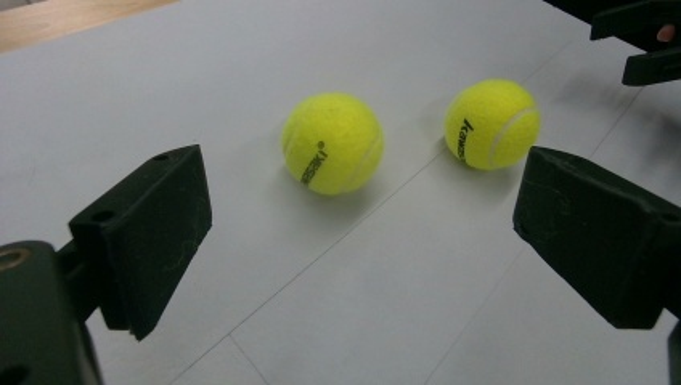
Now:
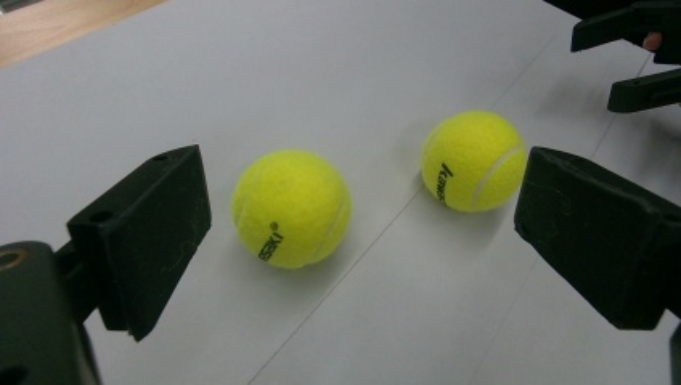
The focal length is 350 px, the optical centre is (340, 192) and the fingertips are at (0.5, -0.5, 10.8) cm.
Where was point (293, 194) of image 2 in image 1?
[339, 119]
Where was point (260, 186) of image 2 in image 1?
[312, 113]
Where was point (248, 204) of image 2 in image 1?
[299, 128]
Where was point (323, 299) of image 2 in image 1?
[352, 228]
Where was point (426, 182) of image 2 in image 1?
[448, 141]
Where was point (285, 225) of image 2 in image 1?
[330, 144]
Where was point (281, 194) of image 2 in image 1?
[329, 119]
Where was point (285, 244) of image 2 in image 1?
[328, 162]
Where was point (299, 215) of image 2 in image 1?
[343, 137]
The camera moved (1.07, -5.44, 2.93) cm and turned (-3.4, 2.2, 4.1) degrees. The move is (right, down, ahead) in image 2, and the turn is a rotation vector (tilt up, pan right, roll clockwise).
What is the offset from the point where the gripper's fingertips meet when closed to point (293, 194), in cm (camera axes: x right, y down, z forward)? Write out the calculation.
Same point in image 1: (339, 119)
Lens distortion: small
Corrected for the turn = (339, 119) rotated by (3.4, -2.2, -4.1) degrees = (319, 98)
Shift in y = 98 − 194 = -96 px
Pixels from centre = 98 − 192 = -94 px
Depth = (focal length × move down − pixels from centre × move ahead) ÷ shift = (350 × (-5.44) − (-94) × 2.93) ÷ (-96) = (-1904 − (-275.42)) ÷ (-96) = -1628.58 ÷ (-96) = 17.0 cm
Right of the camera = (x − centre x) × depth ÷ focal length = (293 − 340) × 17.0 ÷ 350 = -2.3 cm
Down from the camera = (y − centre y) × depth ÷ focal length = (194 − 192) × 17.0 ÷ 350 = 0.1 cm
From the fingertips = (right, down, depth) − fingertips = (-2.3, 0.1, 17.0) − (0.5, -0.5, 10.8) = (-2.8, 0.6, 6.2) cm
Would closing now pinch that exact spot? no
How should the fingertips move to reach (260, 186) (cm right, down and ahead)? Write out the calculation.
Same point in image 1: (312, 113)
Lens distortion: small
Corrected for the turn = (312, 113) rotated by (3.4, -2.2, -4.1) degrees = (291, 93)
Shift in y = 93 − 186 = -93 px
Pixels from centre = 93 − 192 = -99 px
Depth = (focal length × move down − pixels from centre × move ahead) ÷ shift = (350 × (-5.44) − (-99) × 2.93) ÷ (-93) = (-1904 − (-290.07)) ÷ (-93) = -1613.93 ÷ (-93) = 17.4 cm
Right of the camera = (x − centre x) × depth ÷ focal length = (260 − 340) × 17.4 ÷ 350 = -4.0 cm
Down from the camera = (y − centre y) × depth ÷ focal length = (186 − 192) × 17.4 ÷ 350 = -0.3 cm
From the fingertips = (right, down, depth) − fingertips = (-4.0, -0.3, 17.4) − (0.5, -0.5, 10.8) = (-4.5, 0.2, 6.6) cm
Would closing now pinch that exact spot? no
